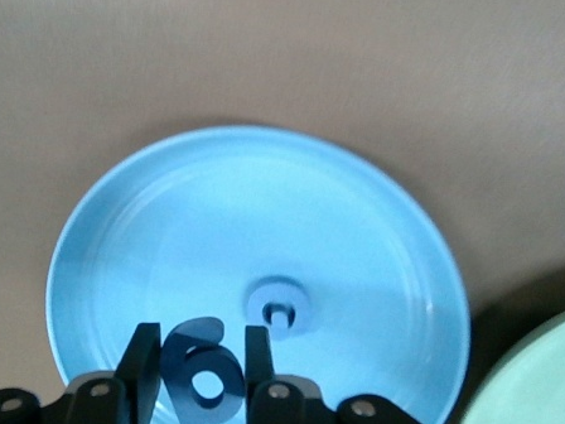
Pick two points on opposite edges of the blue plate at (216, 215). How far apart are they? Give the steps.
True size: about 17.1 cm
Opposite edges: (58, 241), (465, 292)
Apparent size = sqrt((465 - 58)^2 + (292 - 241)^2) = 410 px
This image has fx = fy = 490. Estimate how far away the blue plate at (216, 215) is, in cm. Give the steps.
Depth = focal length * true size / apparent size = 490 * 17.1 / 410 = 20.4 cm
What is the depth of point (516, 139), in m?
0.200
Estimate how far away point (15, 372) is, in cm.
27.2
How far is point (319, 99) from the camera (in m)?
0.208
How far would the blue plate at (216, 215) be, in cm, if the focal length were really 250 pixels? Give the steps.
Depth = focal length * true size / apparent size = 250 * 17.1 / 410 = 10.4 cm
